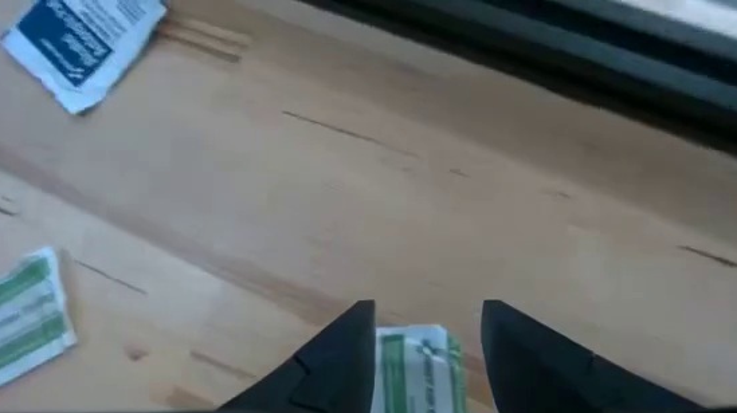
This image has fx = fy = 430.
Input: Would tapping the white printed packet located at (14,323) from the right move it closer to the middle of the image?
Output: No
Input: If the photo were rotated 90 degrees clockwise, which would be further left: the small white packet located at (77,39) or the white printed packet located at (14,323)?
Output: The white printed packet
